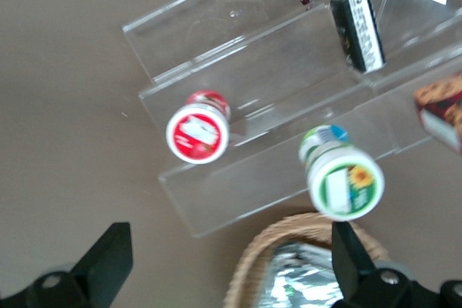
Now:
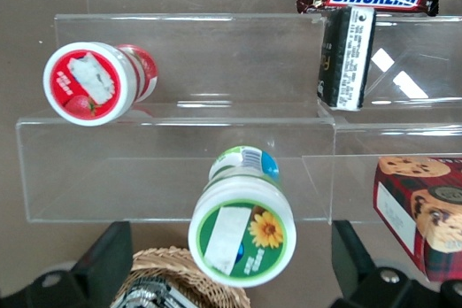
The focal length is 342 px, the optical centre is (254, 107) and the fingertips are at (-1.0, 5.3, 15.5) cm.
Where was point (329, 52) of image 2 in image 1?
[345, 34]
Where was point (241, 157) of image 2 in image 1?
[317, 136]
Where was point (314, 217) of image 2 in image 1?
[386, 152]
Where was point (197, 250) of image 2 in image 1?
[323, 206]
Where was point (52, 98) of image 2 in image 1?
[180, 154]
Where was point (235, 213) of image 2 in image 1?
[336, 175]
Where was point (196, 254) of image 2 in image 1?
[324, 208]
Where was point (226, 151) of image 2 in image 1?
[304, 137]
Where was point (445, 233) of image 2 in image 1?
out of view
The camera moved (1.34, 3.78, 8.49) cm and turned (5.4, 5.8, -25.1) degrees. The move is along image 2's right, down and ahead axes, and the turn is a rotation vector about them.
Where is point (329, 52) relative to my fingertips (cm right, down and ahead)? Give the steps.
In image 1: (345, 34)
Lens distortion: small
Without the rotation = (345, 34) rotated by (-5.4, -5.8, 25.1) degrees = (324, 104)
Shift in y = 104 - 52 = 52 px
Pixels from centre = 104 - 107 = -3 px
Depth = (focal length · move down - pixels from centre · move ahead) / shift = (342 · 3.78 - (-3) · 8.49) / 52 = (1292.76 - (-25.47)) / 52 = 1318.23 / 52 = 25.4 cm
Right of the camera = (x - centre x) · depth / focal length = (329 - 254) · 25.4 / 342 = 5.6 cm
Down from the camera = (y - centre y) · depth / focal length = (52 - 107) · 25.4 / 342 = -4.1 cm
Offset = (right, down, depth) - fingertips = (5.6, -4.1, 25.4) - (-1.0, 5.3, 15.5) = (6.6, -9.4, 9.9) cm
Between the fingers? no
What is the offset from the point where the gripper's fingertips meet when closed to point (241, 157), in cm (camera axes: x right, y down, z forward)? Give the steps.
In image 1: (317, 136)
Lens distortion: small
Without the rotation = (317, 136) rotated by (-5.4, -5.8, 25.1) degrees = (258, 184)
Shift in y = 184 - 157 = 27 px
Pixels from centre = 184 - 107 = 77 px
Depth = (focal length · move down - pixels from centre · move ahead) / shift = (342 · 3.78 - 77 · 8.49) / 27 = (1292.76 - 653.73) / 27 = 639.03 / 27 = 23.7 cm
Right of the camera = (x - centre x) · depth / focal length = (241 - 254) · 23.7 / 342 = -0.9 cm
Down from the camera = (y - centre y) · depth / focal length = (157 - 107) · 23.7 / 342 = 3.5 cm
Offset = (right, down, depth) - fingertips = (-0.9, 3.5, 23.7) - (-1.0, 5.3, 15.5) = (0.1, -1.8, 8.2) cm
Between the fingers? no
